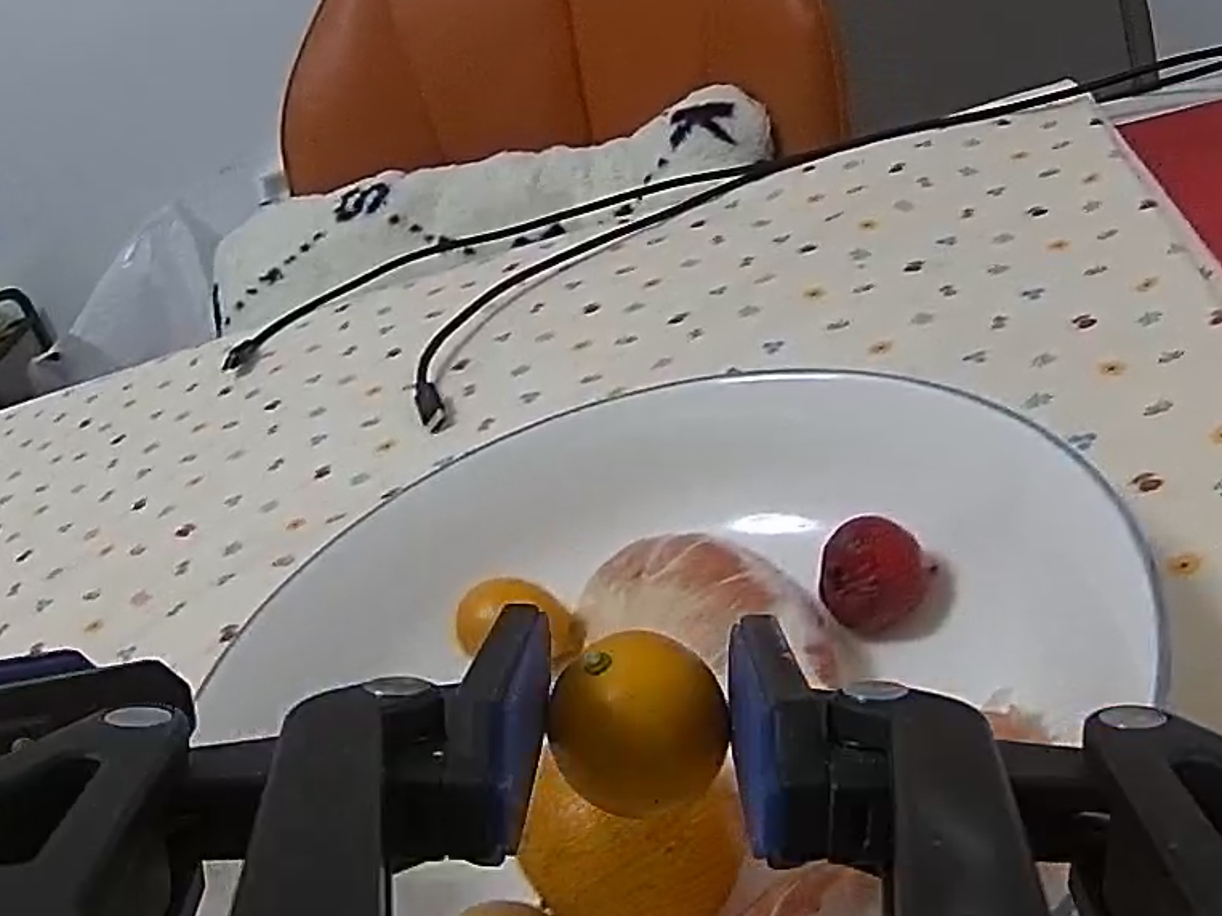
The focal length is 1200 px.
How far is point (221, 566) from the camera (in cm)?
38.3
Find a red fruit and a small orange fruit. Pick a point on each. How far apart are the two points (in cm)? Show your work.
Red fruit: at (872, 582), depth ≈ 24.9 cm
Small orange fruit: at (614, 878), depth ≈ 18.6 cm
Offset across the image ≈ 6.6 cm
Depth offset = 24.9 - 18.6 = 6.3 cm
Total distance = √(offset across the image² + depth offset²) = √(6.6² + 6.3²) = 9.1 cm
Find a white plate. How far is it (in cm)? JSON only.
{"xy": [1041, 610], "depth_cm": 22.6}
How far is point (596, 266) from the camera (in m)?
0.511
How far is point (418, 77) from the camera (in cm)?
94.2
